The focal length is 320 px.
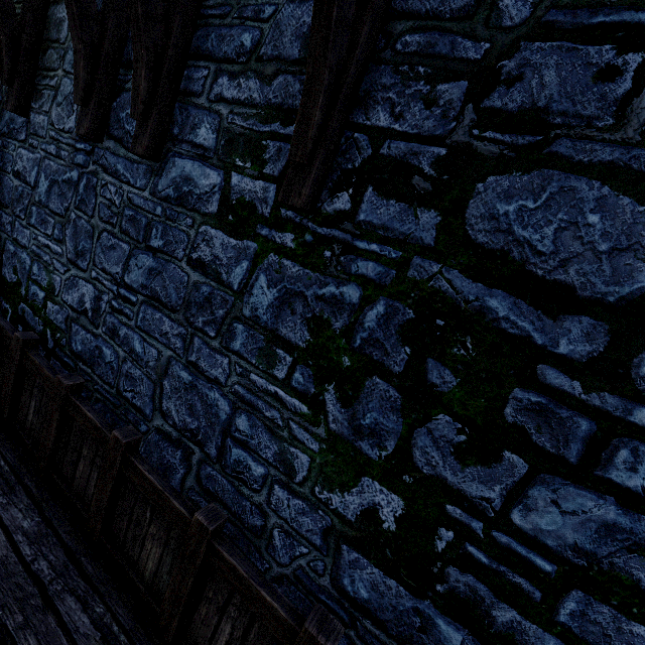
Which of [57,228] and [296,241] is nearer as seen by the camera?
[296,241]

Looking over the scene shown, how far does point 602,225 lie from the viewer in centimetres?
148

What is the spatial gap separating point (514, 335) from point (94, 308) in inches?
148

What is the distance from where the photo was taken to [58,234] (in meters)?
3.66

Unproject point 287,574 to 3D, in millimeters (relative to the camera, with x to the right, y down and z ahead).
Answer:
(-244, 1774, 2266)

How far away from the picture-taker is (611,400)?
4.81 ft

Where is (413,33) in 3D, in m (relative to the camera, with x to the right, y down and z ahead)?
(0.53, -1.67, 1.86)

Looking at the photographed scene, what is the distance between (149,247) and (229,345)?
4.21ft

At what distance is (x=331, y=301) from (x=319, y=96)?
1171 mm

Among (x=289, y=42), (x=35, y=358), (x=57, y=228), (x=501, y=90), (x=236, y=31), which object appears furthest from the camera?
(x=57, y=228)

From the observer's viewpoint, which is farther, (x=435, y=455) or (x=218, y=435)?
(x=218, y=435)

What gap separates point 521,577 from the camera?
163 cm

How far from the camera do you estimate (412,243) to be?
1.87m

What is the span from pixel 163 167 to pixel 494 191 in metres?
2.66

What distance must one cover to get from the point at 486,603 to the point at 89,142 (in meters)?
5.00

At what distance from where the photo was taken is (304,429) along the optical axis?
2.20 metres

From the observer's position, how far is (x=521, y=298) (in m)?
1.62

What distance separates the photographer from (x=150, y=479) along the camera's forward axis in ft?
7.95

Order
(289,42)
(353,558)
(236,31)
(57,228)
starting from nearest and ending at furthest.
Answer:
(353,558)
(289,42)
(236,31)
(57,228)

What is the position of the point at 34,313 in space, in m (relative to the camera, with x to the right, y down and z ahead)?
(-3.50, -0.10, 3.92)

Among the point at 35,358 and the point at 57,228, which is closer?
the point at 35,358

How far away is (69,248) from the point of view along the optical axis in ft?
11.7

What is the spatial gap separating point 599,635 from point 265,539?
190 centimetres
